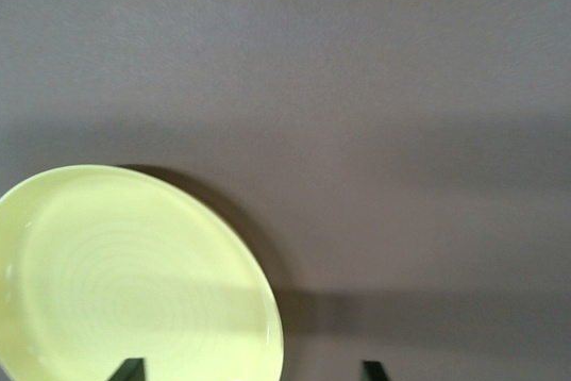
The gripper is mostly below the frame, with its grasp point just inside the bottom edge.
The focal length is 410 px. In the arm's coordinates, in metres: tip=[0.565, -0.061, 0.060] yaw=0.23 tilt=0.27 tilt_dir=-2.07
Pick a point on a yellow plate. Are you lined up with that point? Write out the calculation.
Yellow plate: at (101, 266)
Where the gripper would land: (280, 310)
Offset right in the image: about -0.106 m
Offset up in the image: about 0.013 m
Image right, in the arm's axes = (cos(yaw), sin(yaw)) = (cos(0.23), sin(0.23)) = (0.974, 0.228)
Image up, in the arm's axes = (-sin(yaw), cos(yaw)) = (-0.228, 0.974)
Move = offset right * image right + offset up * image up = -0.106 * (0.974, 0.228) + 0.013 * (-0.228, 0.974) = (-0.106, -0.012) m
New position = tip + move = (0.565, -0.061) + (-0.106, -0.012) = (0.459, -0.073) m
Length of the move = sqrt((-0.106)^2 + (-0.012)^2) = 0.107 m
Lined up (within 0.02 m)? 0.107 >= 0.02, so no
